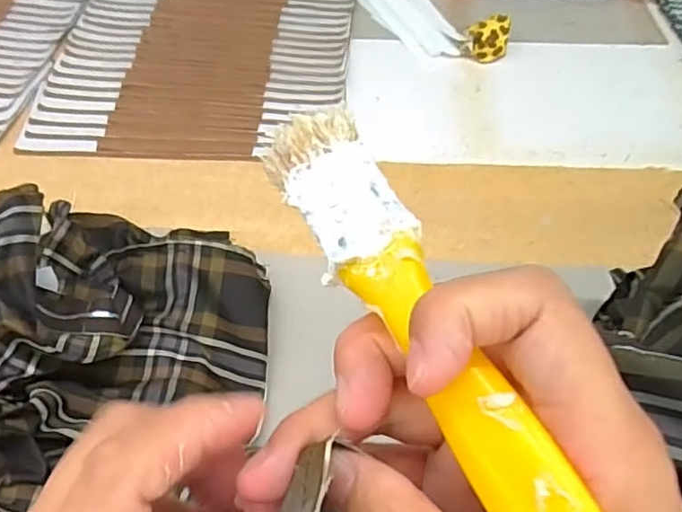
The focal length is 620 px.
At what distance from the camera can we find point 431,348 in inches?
5.49

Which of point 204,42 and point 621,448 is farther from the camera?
point 204,42

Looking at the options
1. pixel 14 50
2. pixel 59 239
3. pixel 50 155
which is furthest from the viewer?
pixel 14 50

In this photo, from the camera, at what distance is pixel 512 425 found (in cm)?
14.2

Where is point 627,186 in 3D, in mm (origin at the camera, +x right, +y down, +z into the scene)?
(336, -81, 800)

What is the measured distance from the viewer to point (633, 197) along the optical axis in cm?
78.5

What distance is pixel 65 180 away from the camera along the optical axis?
73.5 centimetres

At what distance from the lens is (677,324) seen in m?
0.419

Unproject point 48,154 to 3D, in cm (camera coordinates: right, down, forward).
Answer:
(-38.6, -13.3, 77.6)

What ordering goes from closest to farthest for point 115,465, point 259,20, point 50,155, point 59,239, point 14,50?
point 115,465 → point 59,239 → point 50,155 → point 14,50 → point 259,20

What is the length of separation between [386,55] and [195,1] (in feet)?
1.072

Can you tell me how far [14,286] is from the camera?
0.484 m

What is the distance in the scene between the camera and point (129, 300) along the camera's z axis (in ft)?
1.882

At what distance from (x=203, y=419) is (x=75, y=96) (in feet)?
2.676

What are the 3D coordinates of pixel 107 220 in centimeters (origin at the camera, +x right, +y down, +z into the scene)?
(-25.9, -3.9, 65.8)

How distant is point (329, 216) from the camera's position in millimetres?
175

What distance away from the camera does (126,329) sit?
0.547m

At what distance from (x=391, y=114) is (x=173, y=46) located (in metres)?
0.351

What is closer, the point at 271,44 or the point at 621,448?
the point at 621,448

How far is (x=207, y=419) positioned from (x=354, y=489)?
1.57 inches

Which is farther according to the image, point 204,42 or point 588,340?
point 204,42

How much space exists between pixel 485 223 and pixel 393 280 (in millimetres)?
604

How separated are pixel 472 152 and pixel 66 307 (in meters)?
0.535
